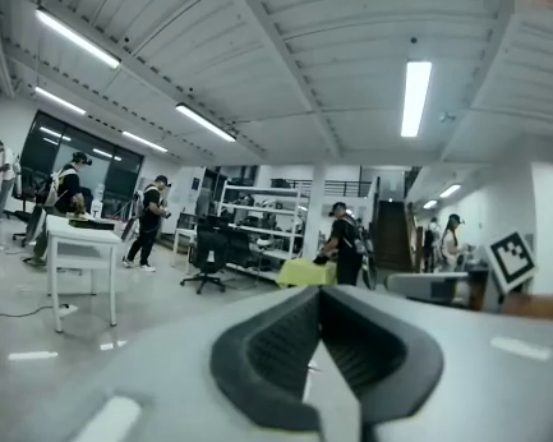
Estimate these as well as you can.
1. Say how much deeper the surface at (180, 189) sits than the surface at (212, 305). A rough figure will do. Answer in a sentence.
The range offset of the surface at (180, 189) beyond the surface at (212, 305) is 3.4 m.
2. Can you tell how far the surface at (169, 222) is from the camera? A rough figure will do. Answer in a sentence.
Along the camera's viewing axis, the surface at (169, 222) is 6.0 m out.
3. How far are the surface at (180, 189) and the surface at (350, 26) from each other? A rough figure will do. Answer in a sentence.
Going straight from the surface at (180, 189) to the surface at (350, 26) covers 6.1 m.
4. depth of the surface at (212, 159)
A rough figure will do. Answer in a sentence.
Looking through the camera, the surface at (212, 159) is about 5.5 m away.
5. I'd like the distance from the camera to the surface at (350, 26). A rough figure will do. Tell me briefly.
The surface at (350, 26) sits 1.1 m from the camera.
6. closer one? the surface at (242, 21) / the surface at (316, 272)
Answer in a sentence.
When the surface at (242, 21) and the surface at (316, 272) are compared by distance to the camera, the closer is the surface at (242, 21).
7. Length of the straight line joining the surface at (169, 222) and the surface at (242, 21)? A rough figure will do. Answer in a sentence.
The surface at (242, 21) lies at a distance from the surface at (169, 222) of about 6.0 m.
